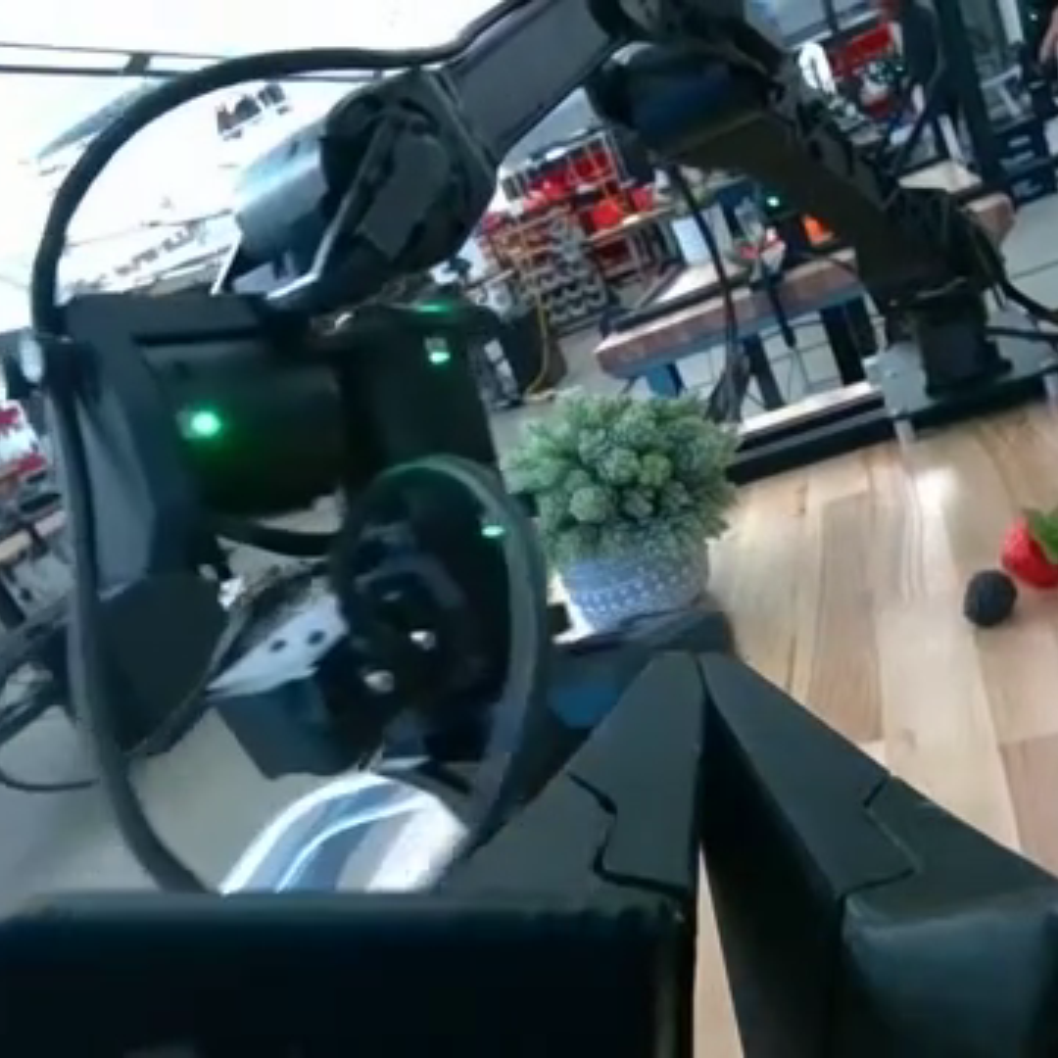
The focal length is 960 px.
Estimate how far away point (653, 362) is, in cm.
182.3
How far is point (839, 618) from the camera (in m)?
0.504
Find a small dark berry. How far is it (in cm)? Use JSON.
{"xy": [991, 589], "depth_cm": 44.2}
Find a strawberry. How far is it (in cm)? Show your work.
Pixel: (1044, 533)
Edges: (1035, 586), (1043, 513)
Size in the image = √((1043 - 1035)² + (586 - 513)²) = 73 px
Actual size ≈ 3.5 cm
Distance from the camera = focal length × actual size / size in the image = 960 × 3.5 / 73 = 46.0 cm
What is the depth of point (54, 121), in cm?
474.6
